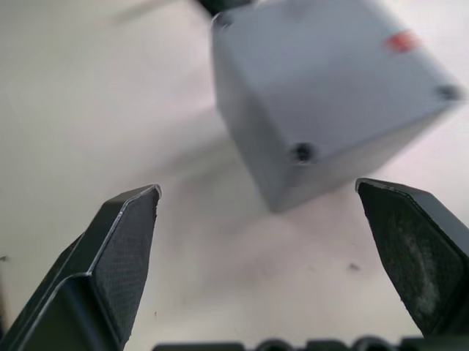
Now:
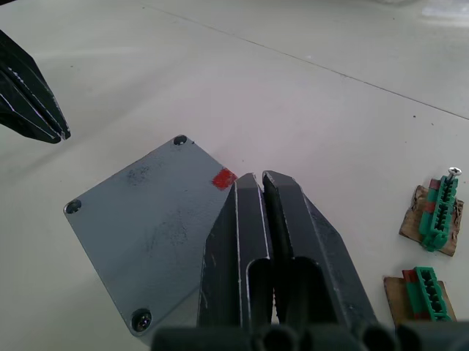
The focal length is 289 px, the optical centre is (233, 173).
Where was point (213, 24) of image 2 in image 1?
out of view
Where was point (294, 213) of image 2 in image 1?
on the gripper
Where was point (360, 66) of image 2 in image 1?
out of view
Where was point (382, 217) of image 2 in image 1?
out of view
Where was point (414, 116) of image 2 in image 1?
out of view
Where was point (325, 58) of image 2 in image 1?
out of view
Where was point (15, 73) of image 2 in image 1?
out of view
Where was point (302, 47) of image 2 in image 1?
out of view
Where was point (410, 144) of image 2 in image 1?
out of view
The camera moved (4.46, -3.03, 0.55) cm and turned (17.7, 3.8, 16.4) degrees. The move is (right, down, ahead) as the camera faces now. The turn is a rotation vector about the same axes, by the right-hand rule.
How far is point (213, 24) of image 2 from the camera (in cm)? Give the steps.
Same point in image 1: out of view, so can't triangulate
Depth: about 37.5 cm
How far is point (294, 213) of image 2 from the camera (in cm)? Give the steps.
Same point in image 1: it moves with the camera, so can't triangulate
Depth: about 7.0 cm
